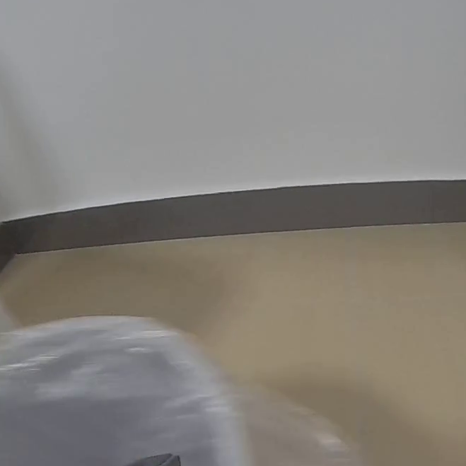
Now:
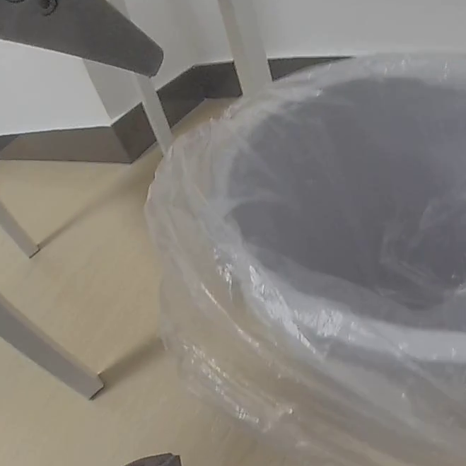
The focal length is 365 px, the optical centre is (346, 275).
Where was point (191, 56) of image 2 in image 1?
out of view
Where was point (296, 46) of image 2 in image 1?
[87, 196]
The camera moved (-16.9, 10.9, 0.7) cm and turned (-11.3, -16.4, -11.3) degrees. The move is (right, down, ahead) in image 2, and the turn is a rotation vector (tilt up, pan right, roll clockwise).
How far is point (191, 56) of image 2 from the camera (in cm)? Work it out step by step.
In image 1: out of view, so can't triangulate
Depth by eye ≈ 75.2 cm
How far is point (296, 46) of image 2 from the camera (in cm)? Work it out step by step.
In image 1: (87, 196)
Lens distortion: too large to triangulate
Depth by eye ≈ 68.4 cm
